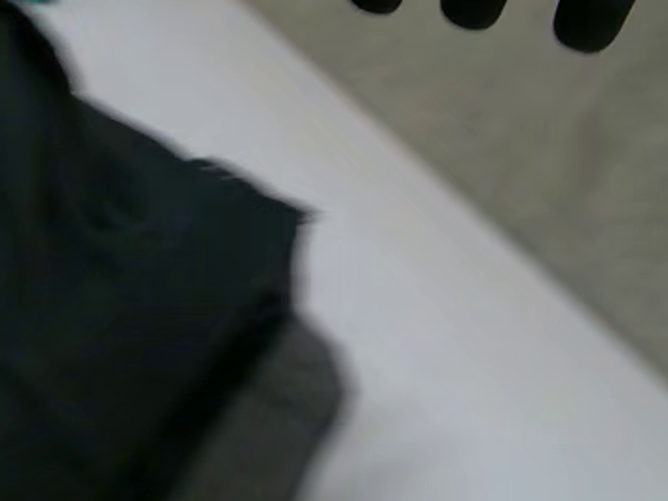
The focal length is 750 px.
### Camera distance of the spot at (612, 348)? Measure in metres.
About 0.611 m from the camera.

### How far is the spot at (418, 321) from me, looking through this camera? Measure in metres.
0.463 m.

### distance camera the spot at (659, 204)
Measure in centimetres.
Depth: 60.1 cm.

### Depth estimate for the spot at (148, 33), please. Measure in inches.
24.1 in from the camera.

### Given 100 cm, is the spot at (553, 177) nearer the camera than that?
Yes.

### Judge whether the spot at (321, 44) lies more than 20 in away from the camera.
Yes.

